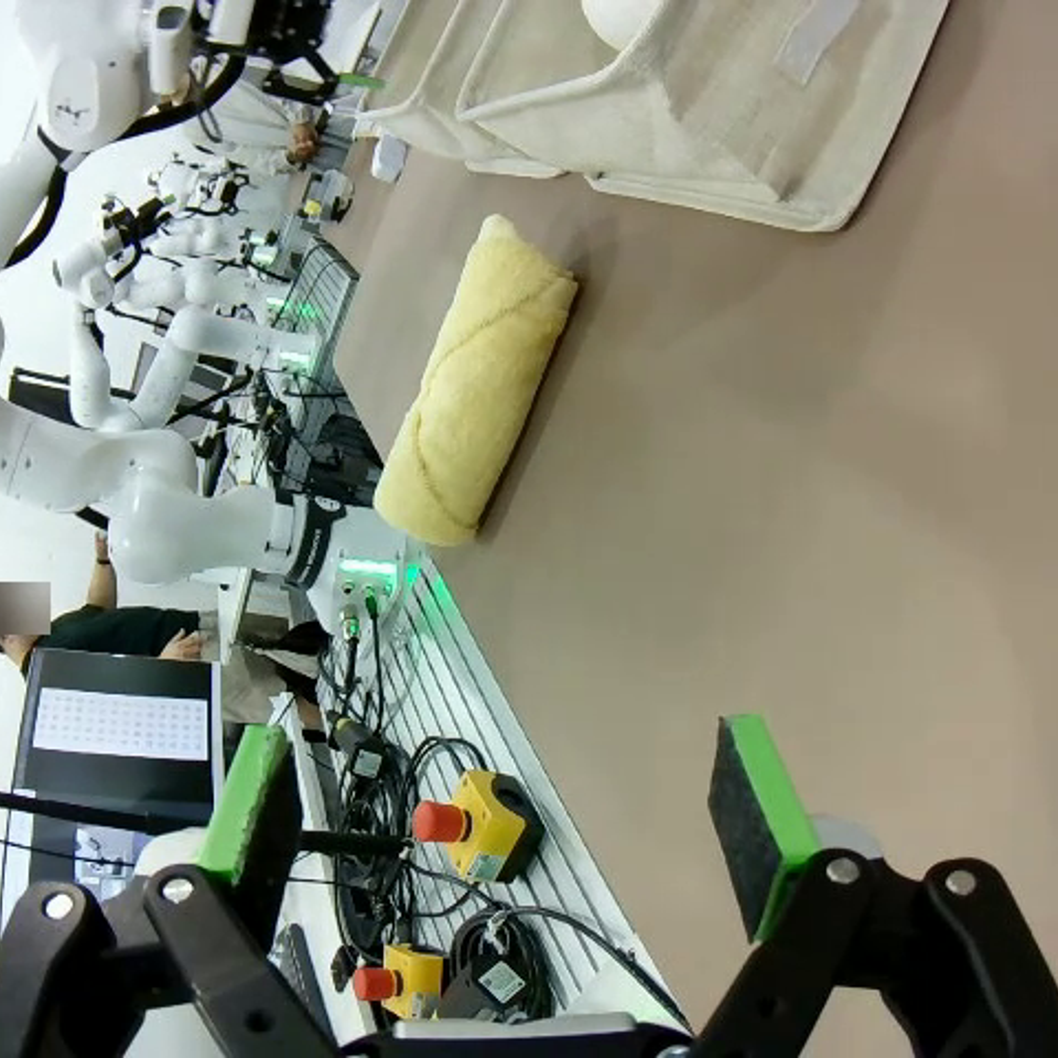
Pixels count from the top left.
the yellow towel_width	7.7 cm
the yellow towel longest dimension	21.8 cm
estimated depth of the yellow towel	52.0 cm
